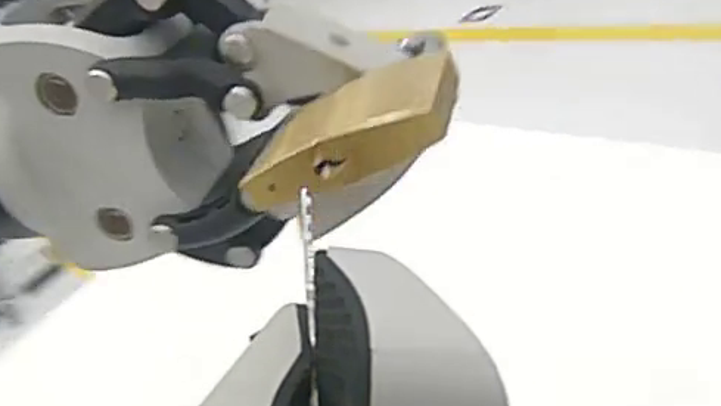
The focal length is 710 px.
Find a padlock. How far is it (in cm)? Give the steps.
Position in the image: (360, 129)
Edge pixels: (244, 194), (458, 82)
Apparent span = √((458 - 244)² + (194 - 82)²) = 242 px
True span ≈ 5.4 cm
Distance = focal length · true span / apparent span = 710 · 5.4 / 242 = 15.8 cm
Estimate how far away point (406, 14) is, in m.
2.851
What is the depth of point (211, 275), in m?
0.562
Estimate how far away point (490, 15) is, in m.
2.481
